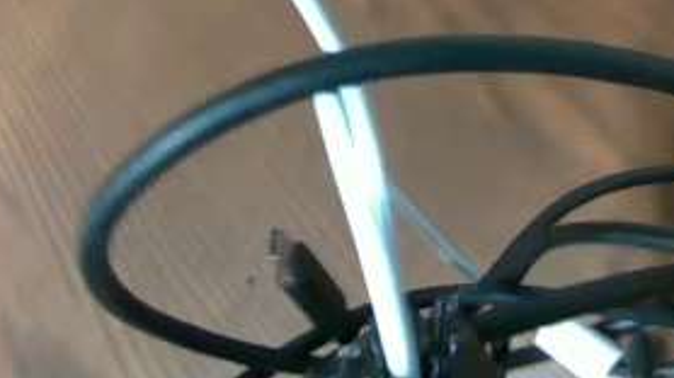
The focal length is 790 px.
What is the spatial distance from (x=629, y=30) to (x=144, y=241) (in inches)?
8.53

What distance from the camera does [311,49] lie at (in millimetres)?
319

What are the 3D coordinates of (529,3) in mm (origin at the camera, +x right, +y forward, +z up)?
(68, 270, 66)

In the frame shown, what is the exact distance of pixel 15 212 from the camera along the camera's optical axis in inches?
15.64

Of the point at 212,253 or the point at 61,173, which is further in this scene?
the point at 61,173

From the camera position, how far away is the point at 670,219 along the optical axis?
23.4 cm

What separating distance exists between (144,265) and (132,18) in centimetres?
12.0

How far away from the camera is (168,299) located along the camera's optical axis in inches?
13.17

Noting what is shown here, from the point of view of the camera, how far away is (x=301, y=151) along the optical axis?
311 mm

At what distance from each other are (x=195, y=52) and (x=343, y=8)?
77mm

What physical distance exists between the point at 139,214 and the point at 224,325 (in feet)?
0.227

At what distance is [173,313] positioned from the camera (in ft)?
1.088

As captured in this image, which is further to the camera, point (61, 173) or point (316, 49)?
point (61, 173)

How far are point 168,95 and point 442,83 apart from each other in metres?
0.135

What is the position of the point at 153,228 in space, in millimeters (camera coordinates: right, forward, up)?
(-77, 346, -16)

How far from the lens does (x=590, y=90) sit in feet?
0.829

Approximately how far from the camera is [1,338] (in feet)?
1.263

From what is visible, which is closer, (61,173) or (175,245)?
(175,245)

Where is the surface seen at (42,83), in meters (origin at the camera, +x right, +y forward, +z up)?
(-0.148, 0.405, 0.054)

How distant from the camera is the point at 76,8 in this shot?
0.403 metres

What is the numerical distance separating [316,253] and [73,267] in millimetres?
132
